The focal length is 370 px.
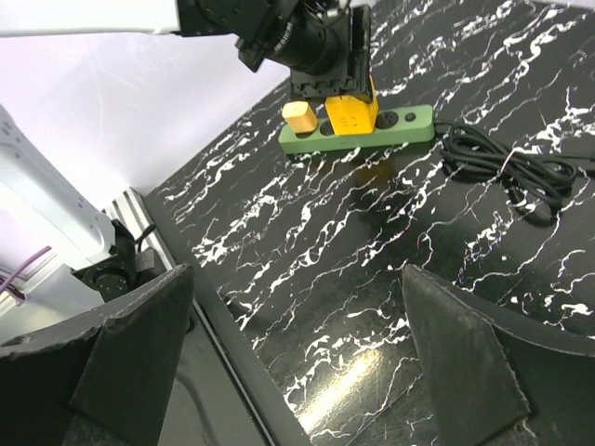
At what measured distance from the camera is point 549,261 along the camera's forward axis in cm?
38.1

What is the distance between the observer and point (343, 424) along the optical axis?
1.237 ft

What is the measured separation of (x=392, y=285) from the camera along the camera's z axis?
435mm

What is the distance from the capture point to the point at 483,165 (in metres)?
0.46

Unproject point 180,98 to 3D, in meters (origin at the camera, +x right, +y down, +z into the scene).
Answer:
(-0.243, -0.259, 0.733)

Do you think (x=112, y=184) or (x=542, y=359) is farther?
(x=112, y=184)

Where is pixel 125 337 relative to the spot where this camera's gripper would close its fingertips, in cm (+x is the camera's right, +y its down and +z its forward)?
(-4.3, 0.9, -5.6)

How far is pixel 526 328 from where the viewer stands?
0.08m

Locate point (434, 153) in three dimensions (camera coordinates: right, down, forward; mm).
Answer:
(189, -103, 513)

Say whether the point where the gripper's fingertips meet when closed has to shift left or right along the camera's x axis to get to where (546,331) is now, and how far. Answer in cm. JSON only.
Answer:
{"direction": "right", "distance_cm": 5.6}

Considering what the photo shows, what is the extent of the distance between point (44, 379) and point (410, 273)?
12.0cm

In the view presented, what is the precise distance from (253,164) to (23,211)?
0.36 m

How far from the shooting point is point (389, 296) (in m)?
0.43

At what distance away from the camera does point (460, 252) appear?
424 millimetres

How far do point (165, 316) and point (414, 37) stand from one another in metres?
0.72

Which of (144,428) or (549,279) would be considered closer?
(144,428)

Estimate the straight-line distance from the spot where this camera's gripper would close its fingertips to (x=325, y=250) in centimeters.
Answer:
35.2

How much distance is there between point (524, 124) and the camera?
48.1 cm

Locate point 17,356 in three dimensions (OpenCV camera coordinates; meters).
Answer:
(-0.048, 0.022, 0.061)

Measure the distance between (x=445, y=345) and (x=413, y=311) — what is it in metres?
0.03

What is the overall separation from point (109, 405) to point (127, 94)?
2.348ft

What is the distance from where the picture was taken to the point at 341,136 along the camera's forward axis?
0.56 meters

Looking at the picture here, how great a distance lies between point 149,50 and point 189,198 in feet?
0.91

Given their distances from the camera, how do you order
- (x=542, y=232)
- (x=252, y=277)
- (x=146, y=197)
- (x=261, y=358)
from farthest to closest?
(x=146, y=197)
(x=252, y=277)
(x=261, y=358)
(x=542, y=232)

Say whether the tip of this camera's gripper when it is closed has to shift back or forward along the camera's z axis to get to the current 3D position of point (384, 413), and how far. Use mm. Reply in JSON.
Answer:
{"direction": "forward", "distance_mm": 218}

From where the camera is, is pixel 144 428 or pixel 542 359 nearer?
pixel 542 359

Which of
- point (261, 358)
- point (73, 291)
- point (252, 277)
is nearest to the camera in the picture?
point (261, 358)
